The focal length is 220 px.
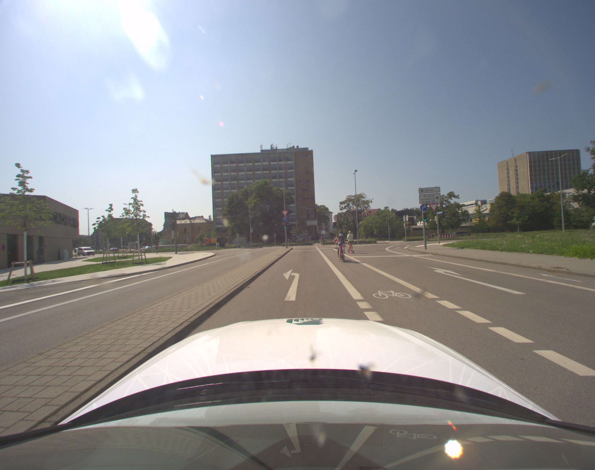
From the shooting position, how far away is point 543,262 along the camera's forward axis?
9.40 m

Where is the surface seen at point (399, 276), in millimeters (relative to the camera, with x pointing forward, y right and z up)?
(8059, 3535, -1517)

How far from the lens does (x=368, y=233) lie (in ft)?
191

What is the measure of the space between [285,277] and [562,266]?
10.5 meters

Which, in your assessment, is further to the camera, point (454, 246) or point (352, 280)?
point (454, 246)

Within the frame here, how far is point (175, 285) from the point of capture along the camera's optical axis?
760 cm

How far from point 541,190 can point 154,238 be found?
130558 millimetres

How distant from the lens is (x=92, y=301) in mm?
6179

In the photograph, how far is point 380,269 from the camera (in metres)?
9.95

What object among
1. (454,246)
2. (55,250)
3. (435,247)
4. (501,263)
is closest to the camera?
(501,263)

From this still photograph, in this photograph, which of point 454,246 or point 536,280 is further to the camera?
point 454,246

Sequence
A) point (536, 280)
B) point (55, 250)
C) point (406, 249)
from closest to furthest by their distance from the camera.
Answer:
1. point (536, 280)
2. point (406, 249)
3. point (55, 250)

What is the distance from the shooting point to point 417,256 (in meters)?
14.7

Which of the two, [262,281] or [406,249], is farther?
[406,249]

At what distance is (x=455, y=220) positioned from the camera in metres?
48.8

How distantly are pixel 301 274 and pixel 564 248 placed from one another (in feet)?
44.1

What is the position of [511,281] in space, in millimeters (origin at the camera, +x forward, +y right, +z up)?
(6788, 6392, -1454)

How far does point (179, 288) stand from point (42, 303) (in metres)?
3.52

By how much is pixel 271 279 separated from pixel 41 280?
41.6 feet

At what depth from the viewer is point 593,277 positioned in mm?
7019

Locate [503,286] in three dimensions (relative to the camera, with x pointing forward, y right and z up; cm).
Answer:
(611, 555, -145)

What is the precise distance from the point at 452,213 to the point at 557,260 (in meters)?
54.0

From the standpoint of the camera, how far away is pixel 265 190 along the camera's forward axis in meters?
65.2
